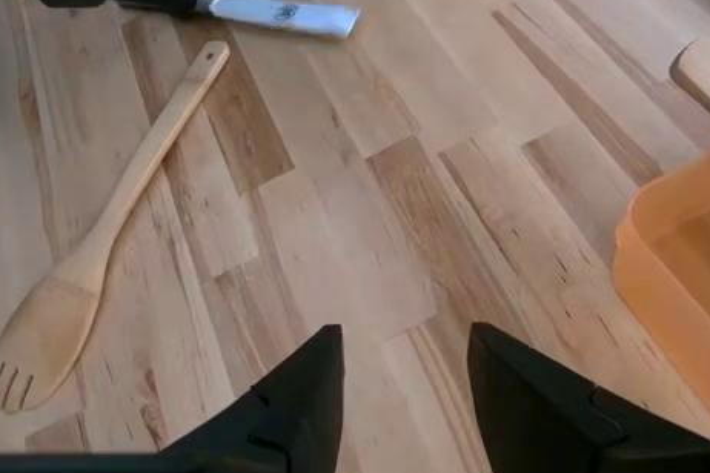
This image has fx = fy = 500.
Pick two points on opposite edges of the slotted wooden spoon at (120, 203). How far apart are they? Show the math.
Physical size ≈ 30.3 cm
Edges: (3, 409), (213, 42)
Size in pixels = √((213 - 3)² + (409 - 42)²) = 423 px
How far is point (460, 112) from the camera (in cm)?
33.8
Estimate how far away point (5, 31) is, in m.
0.474
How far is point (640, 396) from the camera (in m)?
0.248
